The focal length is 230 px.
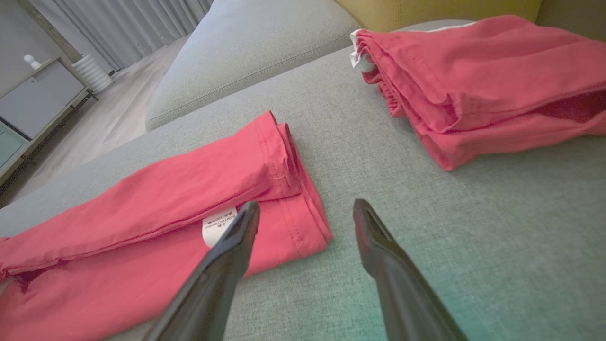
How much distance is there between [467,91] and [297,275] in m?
0.141

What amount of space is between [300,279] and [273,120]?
12.5cm

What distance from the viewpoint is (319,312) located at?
122 mm

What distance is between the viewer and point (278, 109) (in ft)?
0.828

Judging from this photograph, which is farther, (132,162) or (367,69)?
(132,162)

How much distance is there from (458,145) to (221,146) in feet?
0.565

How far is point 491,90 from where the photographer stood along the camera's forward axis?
0.125 m

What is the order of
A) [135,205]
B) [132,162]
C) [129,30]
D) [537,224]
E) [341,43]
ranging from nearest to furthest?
1. [537,224]
2. [135,205]
3. [132,162]
4. [341,43]
5. [129,30]

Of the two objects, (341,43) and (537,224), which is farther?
(341,43)

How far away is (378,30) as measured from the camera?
46.2 cm

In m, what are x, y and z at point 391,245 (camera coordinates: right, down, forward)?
(0.030, 0.019, 0.079)

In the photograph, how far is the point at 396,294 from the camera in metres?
0.066

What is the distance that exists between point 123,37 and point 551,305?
4.201 m

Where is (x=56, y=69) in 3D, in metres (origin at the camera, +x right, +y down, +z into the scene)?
(-2.317, -1.125, 2.048)

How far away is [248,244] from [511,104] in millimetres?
152

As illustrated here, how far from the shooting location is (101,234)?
0.174 m

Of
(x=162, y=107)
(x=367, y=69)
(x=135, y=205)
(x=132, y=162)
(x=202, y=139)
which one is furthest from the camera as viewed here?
(x=162, y=107)

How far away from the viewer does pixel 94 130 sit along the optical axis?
5.850 ft

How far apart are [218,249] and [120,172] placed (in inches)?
11.13

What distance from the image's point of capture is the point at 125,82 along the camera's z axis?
8.048 feet

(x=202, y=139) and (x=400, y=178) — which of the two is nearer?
(x=400, y=178)

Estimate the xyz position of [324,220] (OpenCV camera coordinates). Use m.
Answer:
(0.014, 0.020, 0.147)

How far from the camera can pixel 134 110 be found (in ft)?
5.642
